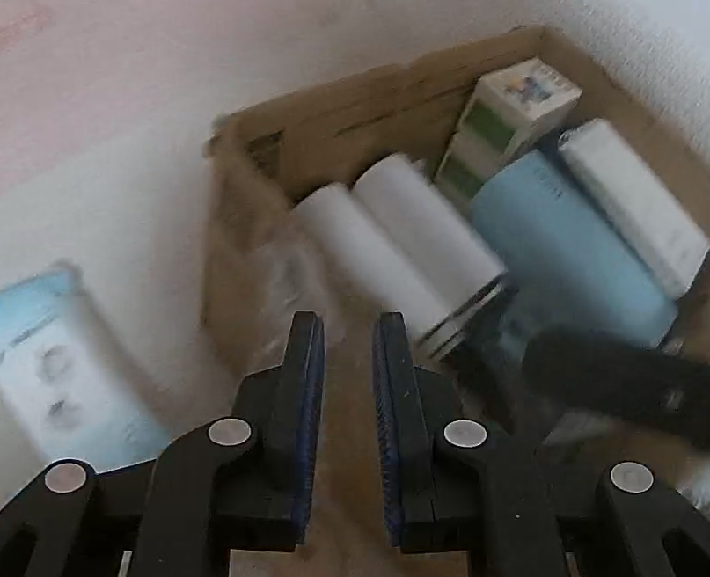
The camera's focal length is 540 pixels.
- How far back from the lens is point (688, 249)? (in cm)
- Approximately 33.9 cm
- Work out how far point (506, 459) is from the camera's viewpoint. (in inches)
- Approximately 3.3 in
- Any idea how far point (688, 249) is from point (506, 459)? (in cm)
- Approximately 33.9 cm
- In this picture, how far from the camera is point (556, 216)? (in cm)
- Approximately 33.2 cm
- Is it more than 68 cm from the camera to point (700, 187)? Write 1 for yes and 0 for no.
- 0
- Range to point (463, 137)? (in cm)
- Approximately 36.8 cm
